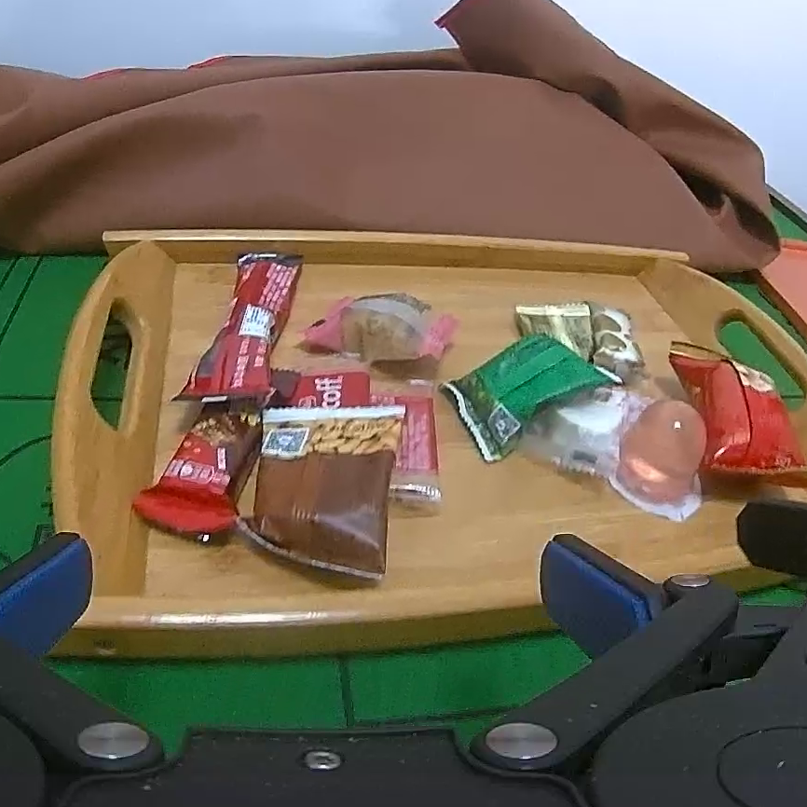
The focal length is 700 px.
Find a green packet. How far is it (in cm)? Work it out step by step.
Position in the image: (535, 369)
Endpoints: (465, 425), (579, 357)
Size in the image = √((579 − 465)² + (425 − 357)²) = 133 px
Actual size ≈ 5.8 cm
Depth = focal length × actual size ÷ size in the image = 700 × 5.8 ÷ 133 = 30.5 cm
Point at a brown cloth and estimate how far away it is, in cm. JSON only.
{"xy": [524, 129], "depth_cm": 49.5}
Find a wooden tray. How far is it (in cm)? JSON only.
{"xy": [462, 567], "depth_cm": 23.6}
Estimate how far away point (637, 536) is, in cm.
25.0
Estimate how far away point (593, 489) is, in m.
0.270
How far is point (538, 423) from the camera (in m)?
0.282
